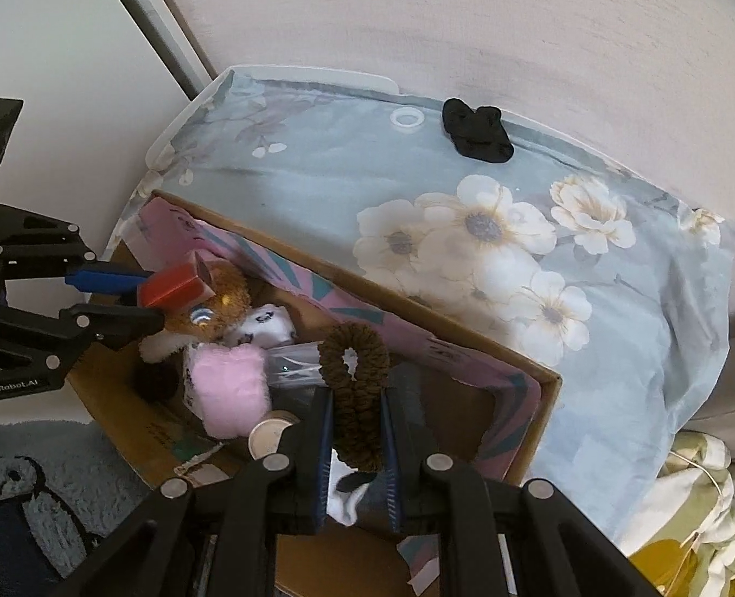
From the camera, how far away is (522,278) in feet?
0.816

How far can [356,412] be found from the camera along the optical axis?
11.5 cm

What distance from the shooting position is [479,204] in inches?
10.58

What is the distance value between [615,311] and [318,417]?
264 mm

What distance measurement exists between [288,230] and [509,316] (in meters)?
0.199

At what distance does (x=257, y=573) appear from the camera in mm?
41

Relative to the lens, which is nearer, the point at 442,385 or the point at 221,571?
the point at 221,571

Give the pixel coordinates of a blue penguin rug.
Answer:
(1, 486)

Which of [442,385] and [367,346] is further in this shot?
[442,385]

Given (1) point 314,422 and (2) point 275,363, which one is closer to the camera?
(1) point 314,422

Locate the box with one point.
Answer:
(544, 378)

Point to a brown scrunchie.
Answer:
(357, 378)

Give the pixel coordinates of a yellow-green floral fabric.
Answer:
[707,540]

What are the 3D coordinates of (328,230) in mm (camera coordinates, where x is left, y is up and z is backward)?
(33, 59, -281)

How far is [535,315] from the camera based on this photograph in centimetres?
24.0

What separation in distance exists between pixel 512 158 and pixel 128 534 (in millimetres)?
354

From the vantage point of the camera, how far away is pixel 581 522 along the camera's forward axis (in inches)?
1.89

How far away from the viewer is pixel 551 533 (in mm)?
47

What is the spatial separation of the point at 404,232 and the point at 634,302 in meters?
0.219

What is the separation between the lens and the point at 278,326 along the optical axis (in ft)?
0.819

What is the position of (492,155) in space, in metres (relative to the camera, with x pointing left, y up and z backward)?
(-0.118, 0.134, -0.277)
